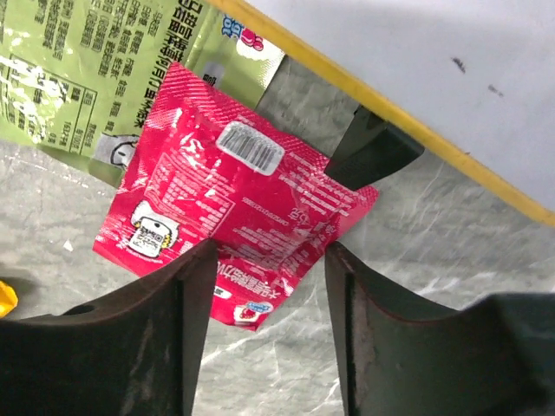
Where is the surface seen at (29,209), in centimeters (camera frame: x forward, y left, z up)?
(15.4, 11.7, -0.2)

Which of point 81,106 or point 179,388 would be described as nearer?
point 179,388

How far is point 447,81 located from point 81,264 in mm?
175

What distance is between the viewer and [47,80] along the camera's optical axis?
108 mm

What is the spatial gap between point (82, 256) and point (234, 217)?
0.087m

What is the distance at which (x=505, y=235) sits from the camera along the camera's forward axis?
141 millimetres

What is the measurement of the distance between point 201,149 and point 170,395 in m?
0.077

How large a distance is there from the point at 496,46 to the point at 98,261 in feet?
0.580

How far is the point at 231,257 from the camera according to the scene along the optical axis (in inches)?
5.78

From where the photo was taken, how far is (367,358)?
79 millimetres

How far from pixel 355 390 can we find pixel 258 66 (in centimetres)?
10.4

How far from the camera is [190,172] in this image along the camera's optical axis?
4.95 inches

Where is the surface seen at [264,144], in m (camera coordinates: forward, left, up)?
(0.120, 0.007, 0.022)

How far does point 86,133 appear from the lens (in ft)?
0.397

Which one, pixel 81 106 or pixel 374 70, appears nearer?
pixel 374 70

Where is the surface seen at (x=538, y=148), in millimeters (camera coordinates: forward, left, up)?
(89, -67, 15)

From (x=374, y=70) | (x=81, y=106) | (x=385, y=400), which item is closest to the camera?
(x=385, y=400)

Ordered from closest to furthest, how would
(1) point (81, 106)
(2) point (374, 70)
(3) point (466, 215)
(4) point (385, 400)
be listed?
(4) point (385, 400)
(2) point (374, 70)
(1) point (81, 106)
(3) point (466, 215)

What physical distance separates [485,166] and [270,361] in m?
0.152

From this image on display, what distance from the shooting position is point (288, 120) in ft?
0.411

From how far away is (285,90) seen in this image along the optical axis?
12.0 cm

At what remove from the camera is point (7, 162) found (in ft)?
0.470

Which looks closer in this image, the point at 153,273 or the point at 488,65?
the point at 488,65
